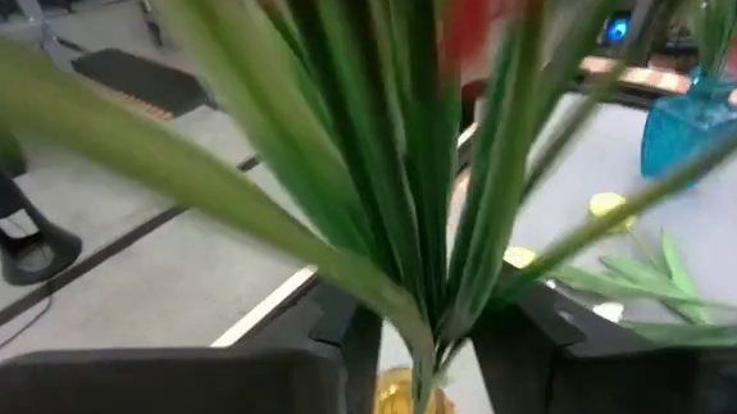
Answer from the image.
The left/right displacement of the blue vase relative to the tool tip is 303 mm to the right.
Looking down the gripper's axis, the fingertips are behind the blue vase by 325 mm.
